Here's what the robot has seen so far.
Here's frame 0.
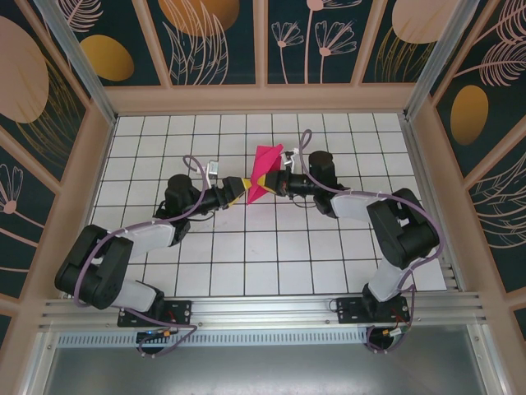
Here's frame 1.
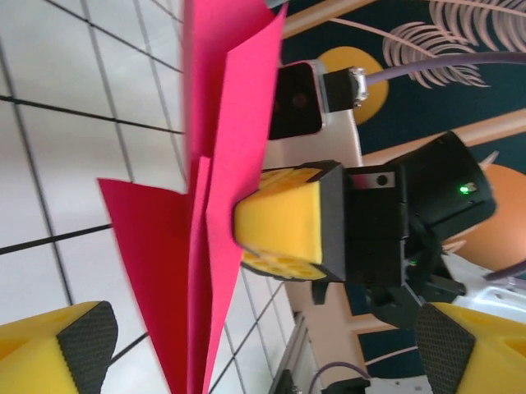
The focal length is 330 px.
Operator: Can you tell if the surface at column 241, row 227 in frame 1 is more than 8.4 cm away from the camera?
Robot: yes
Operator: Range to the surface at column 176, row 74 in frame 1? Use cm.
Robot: 47.5
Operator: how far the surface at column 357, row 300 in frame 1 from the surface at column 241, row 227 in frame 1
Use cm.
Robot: 69.7
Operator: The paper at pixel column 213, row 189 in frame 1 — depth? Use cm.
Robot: 11.4
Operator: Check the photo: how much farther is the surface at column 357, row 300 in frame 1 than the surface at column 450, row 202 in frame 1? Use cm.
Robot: 52.0
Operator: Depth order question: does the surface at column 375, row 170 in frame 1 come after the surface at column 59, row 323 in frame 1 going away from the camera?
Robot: yes
